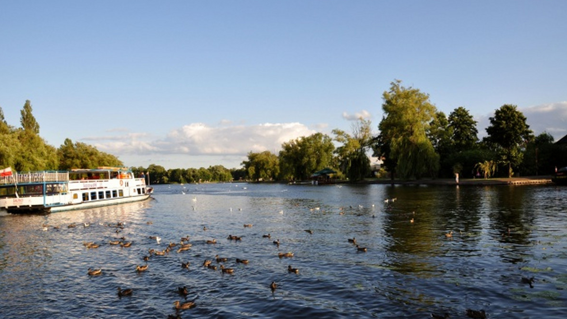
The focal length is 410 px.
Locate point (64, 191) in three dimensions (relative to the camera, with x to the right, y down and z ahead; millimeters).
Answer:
(-31268, 4641, 58003)

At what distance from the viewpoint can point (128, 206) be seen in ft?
220

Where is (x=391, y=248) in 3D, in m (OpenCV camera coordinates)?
(6.67, 5.50, 25.08)

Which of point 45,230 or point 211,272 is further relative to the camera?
point 45,230

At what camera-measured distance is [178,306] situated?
15382 millimetres

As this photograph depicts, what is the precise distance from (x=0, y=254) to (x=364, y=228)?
26327 millimetres

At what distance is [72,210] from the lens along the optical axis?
58908 millimetres

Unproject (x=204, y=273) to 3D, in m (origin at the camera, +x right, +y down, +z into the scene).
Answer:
(-4.00, 5.78, 20.48)

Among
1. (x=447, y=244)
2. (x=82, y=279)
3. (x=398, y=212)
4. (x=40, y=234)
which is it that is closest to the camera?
(x=82, y=279)

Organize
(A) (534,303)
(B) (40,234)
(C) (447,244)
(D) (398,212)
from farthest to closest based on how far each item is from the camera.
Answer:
(D) (398,212) > (B) (40,234) > (C) (447,244) > (A) (534,303)

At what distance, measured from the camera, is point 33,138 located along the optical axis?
7251 cm

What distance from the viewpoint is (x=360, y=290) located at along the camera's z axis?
1691 centimetres

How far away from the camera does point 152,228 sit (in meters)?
39.0

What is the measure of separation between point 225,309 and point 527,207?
38.1m

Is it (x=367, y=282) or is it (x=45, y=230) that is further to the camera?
(x=45, y=230)

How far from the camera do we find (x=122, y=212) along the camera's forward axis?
55.5 metres

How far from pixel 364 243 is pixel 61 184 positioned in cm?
4796

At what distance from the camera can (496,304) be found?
14.7 m

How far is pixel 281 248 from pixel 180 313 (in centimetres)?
1181

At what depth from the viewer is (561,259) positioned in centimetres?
2029

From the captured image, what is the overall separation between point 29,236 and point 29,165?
37984 mm

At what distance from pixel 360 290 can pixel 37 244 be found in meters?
25.4

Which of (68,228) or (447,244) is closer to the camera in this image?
(447,244)
